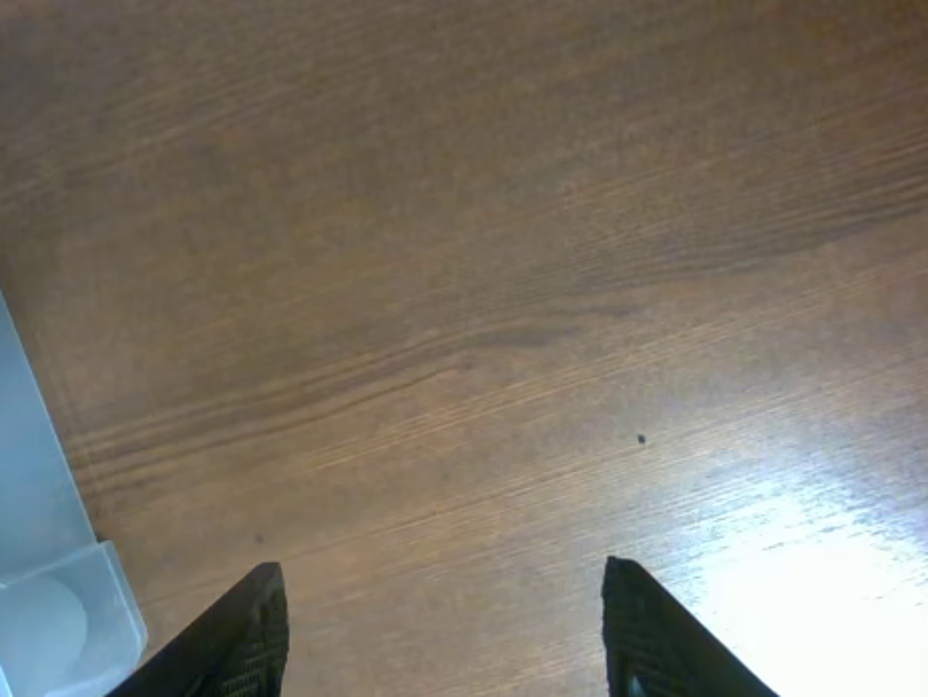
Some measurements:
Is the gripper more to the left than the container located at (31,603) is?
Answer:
No.
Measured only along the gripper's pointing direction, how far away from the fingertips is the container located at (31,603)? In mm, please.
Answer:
Still 154 mm.
